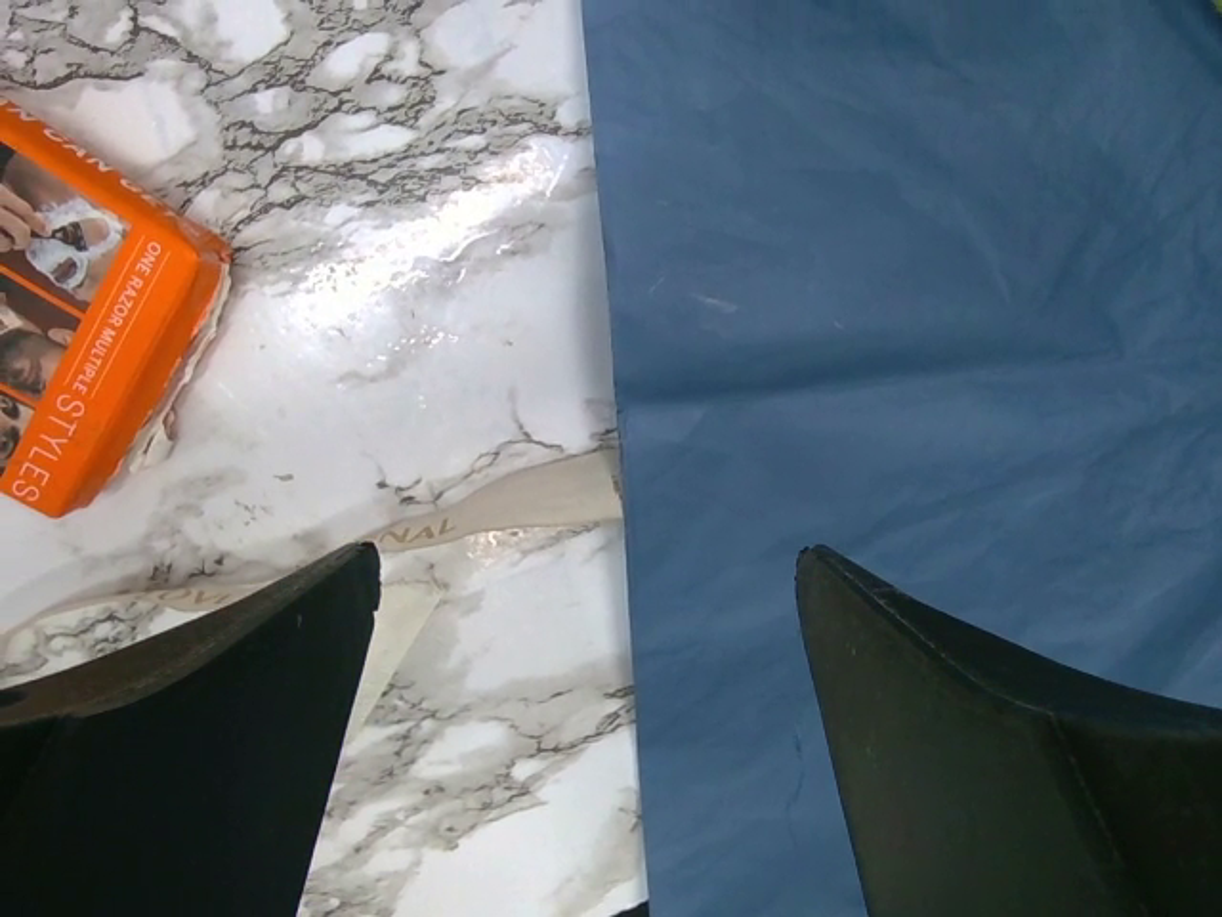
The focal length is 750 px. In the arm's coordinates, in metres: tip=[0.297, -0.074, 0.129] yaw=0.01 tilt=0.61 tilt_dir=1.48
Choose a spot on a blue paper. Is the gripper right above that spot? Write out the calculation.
Blue paper: at (913, 230)
Going straight down, the gripper lands at: (575, 433)
Offset right in the picture ≈ 0.113 m
Offset up in the picture ≈ 0.068 m
Picture right, in the arm's axes = (cos(yaw), sin(yaw)) = (cos(0.01), sin(0.01)) = (1.000, 0.010)
Picture up, in the arm's axes = (-sin(yaw), cos(yaw)) = (-0.010, 1.000)
Move = offset right × picture right + offset up × picture up = 0.113 × (1.000, 0.010) + 0.068 × (-0.010, 1.000) = (0.112, 0.069) m
Target = tip + move = (0.297, -0.074) + (0.112, 0.069) = (0.409, -0.005) m
Distance to move = √(0.112² + 0.069²) = 0.132 m
Lined up (within 0.02 m)? 0.132 ≥ 0.02, so no
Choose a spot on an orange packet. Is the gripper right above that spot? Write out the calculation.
Orange packet: at (111, 281)
Going straight down, the gripper lands at: (575, 433)
Offset right in the picture ≈ -0.130 m
Offset up in the picture ≈ 0.054 m
Picture right, in the arm's axes = (cos(yaw), sin(yaw)) = (cos(0.01), sin(0.01)) = (1.000, 0.010)
Picture up, in the arm's axes = (-sin(yaw), cos(yaw)) = (-0.010, 1.000)
Move = offset right × picture right + offset up × picture up = -0.130 × (1.000, 0.010) + 0.054 × (-0.010, 1.000) = (-0.131, 0.053) m
Target = tip + move = (0.297, -0.074) + (-0.131, 0.053) = (0.166, -0.021) m
Distance to move = √((-0.131)² + 0.053²) = 0.141 m
Lined up (within 0.02 m)? 0.141 ≥ 0.02, so no
